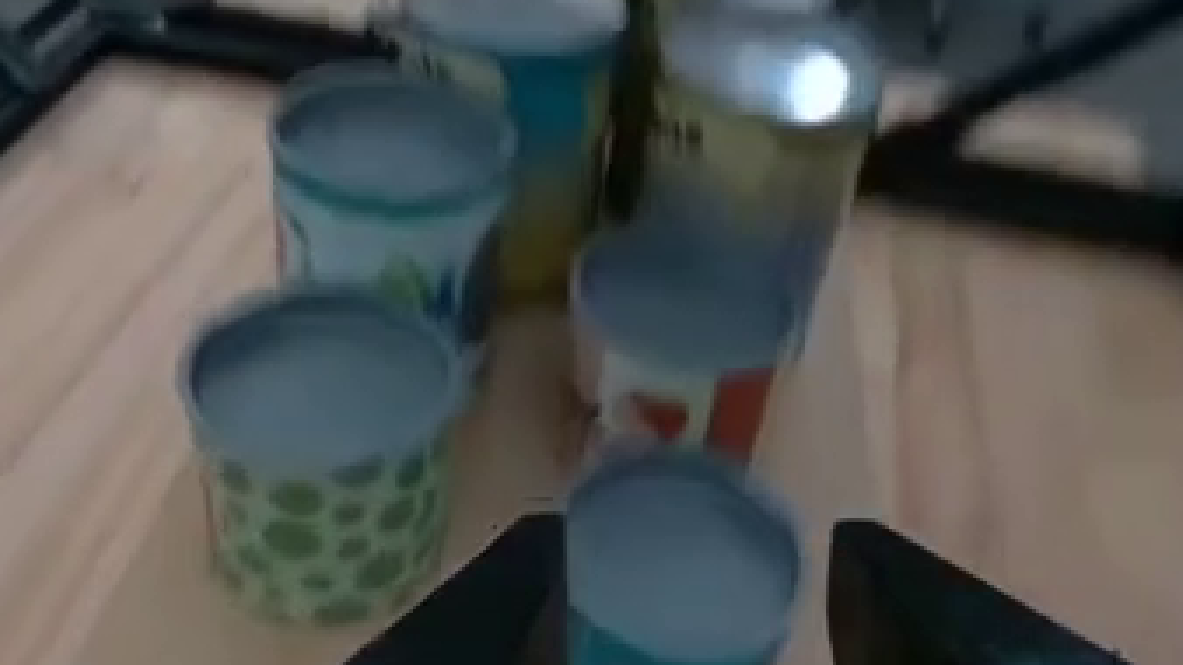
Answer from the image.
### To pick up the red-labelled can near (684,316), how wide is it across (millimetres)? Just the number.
56

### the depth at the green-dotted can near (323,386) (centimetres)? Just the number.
26.8

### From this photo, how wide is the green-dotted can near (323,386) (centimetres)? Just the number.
5.4

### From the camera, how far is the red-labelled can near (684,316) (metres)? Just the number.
0.307

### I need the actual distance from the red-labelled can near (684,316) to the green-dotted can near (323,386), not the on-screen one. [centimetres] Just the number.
9.8

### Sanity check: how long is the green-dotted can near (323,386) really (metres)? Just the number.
0.082

